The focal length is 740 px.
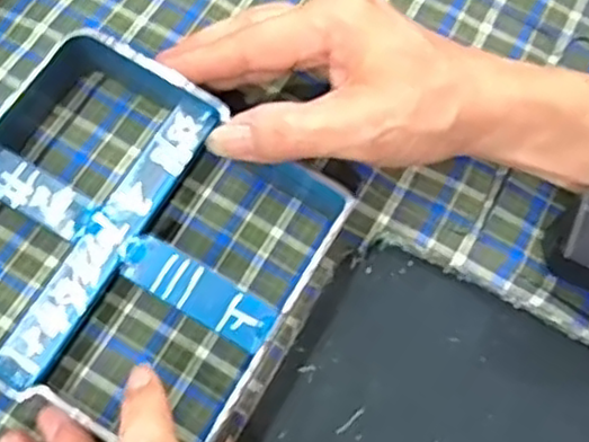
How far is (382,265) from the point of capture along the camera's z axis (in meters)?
0.349

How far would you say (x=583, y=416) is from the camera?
1.097 feet

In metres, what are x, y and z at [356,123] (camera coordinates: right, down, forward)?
(0.024, -0.039, 0.294)

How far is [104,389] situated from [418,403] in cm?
13.5

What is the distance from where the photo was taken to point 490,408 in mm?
333

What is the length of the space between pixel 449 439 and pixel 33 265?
19.6cm

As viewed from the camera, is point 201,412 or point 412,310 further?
point 412,310

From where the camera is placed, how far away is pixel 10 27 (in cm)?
36.4

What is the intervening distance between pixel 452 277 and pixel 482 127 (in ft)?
0.252

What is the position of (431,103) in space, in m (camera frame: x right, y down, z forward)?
(0.056, -0.048, 0.302)

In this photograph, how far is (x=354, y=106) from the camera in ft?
0.974

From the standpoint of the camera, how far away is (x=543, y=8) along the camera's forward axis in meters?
0.399

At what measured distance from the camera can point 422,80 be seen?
30.0 centimetres

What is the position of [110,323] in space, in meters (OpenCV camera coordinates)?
(-0.080, 0.044, 0.320)

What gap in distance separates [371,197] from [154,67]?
117mm

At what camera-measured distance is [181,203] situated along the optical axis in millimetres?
341

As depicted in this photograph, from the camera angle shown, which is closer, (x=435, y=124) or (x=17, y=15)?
(x=435, y=124)

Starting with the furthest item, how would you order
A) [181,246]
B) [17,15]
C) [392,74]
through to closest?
[17,15], [181,246], [392,74]

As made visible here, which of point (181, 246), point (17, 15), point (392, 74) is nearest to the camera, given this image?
point (392, 74)

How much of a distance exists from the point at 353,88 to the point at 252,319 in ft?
0.337

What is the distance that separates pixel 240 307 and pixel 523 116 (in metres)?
0.142

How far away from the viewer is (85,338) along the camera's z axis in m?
0.318

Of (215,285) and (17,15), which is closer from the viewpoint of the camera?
(215,285)
